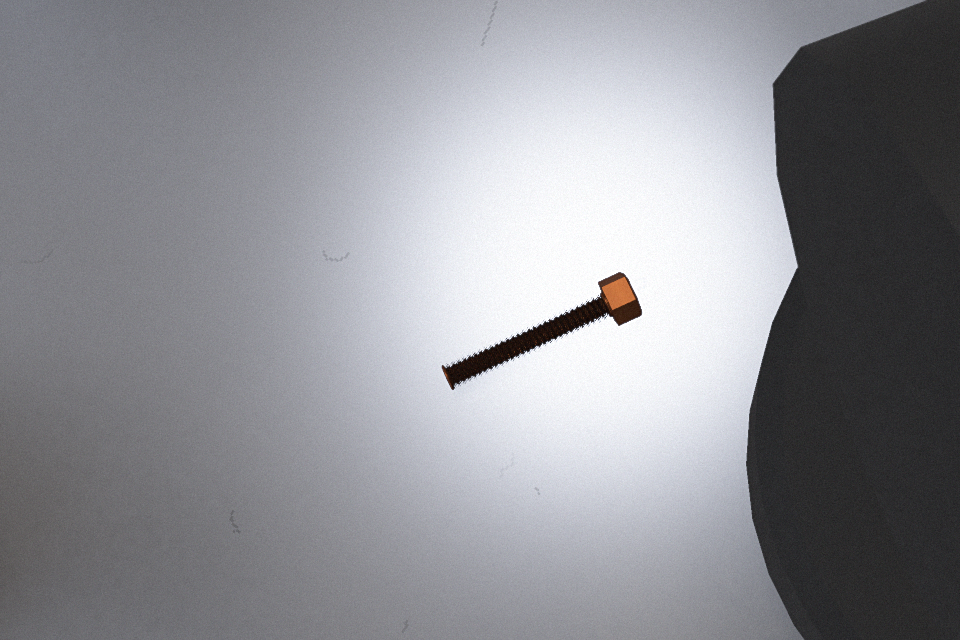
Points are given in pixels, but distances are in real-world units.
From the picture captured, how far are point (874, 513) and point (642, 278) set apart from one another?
2.65 inches

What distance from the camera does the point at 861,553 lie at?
0.762 feet

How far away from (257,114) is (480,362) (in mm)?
67

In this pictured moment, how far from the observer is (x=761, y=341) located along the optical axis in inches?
10.89

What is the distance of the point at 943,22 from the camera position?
139mm

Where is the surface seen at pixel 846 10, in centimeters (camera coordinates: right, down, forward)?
(6.7, -5.7, 28.9)

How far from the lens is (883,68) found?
0.13 m

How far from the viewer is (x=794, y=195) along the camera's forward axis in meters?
0.17

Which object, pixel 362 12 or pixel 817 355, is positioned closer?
pixel 817 355

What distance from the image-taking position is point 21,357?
0.959 feet

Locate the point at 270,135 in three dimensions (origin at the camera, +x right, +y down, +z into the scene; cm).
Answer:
(-4.0, -3.5, 29.7)

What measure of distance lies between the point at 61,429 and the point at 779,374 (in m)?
0.13

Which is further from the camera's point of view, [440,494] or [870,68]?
[440,494]

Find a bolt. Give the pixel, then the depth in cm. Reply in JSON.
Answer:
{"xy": [608, 303], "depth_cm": 27.5}

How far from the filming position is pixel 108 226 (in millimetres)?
296

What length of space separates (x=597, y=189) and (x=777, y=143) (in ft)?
0.37

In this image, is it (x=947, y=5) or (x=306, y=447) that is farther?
(x=306, y=447)

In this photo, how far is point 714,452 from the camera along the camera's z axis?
27.3 centimetres
